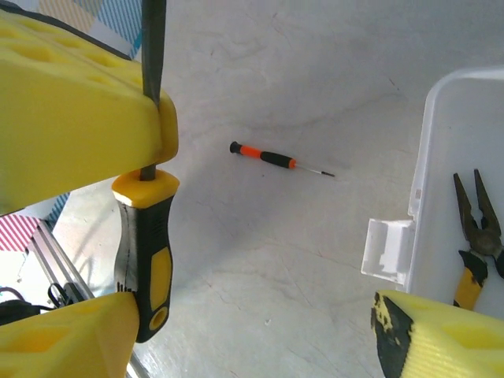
Along the image's vertical axis, the orange screwdriver seen at <272, 157> is displaced from the pliers seen at <483, 239> in this direction: up.
For the tool box seen at <412, 252> to get to the orange screwdriver seen at <272, 157>, it must be dragged across the image to the left.
The answer for where the orange screwdriver seen at <272, 157> is vertically in the image relative to the tool box seen at <412, 252> is up.
Looking at the pliers seen at <483, 239>, you'd find the gripper off to the left in this shot.
toward the orange screwdriver seen at <272, 157>, the camera-relative depth direction for the pliers seen at <483, 239>: farther
Along the camera's depth axis, the orange screwdriver seen at <272, 157> relative to the tool box seen at <412, 252> is farther.
